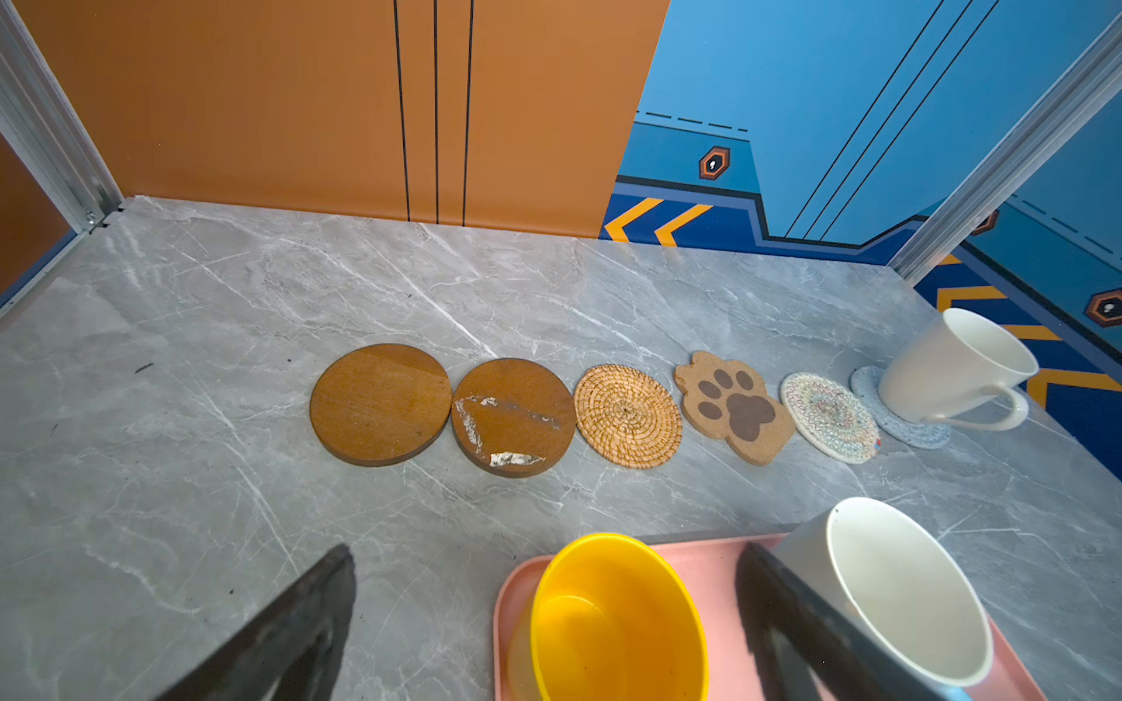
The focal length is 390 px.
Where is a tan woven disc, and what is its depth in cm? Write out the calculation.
Location: (629, 419)
Endpoints: (576, 391), (680, 443)
Size in the image = √((680 - 576)² + (443 - 391)²) = 116 px
Physical size ≈ 10.6 cm
Depth = focal length · physical size / size in the image = 390 · 10.6 / 116 = 35.6 cm
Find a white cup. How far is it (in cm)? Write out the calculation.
Location: (964, 361)
Endpoints: (947, 423), (975, 313)
Size in the image = √((975 - 947)² + (423 - 313)²) = 114 px
Physical size ≈ 11.1 cm
Depth = focal length · physical size / size in the image = 390 · 11.1 / 114 = 38.0 cm
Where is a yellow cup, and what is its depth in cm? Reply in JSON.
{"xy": [609, 638], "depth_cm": 24.7}
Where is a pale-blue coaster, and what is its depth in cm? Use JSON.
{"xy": [929, 436], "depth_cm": 43.0}
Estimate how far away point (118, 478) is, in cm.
26.3
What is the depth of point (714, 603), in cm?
28.3
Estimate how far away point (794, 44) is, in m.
0.46
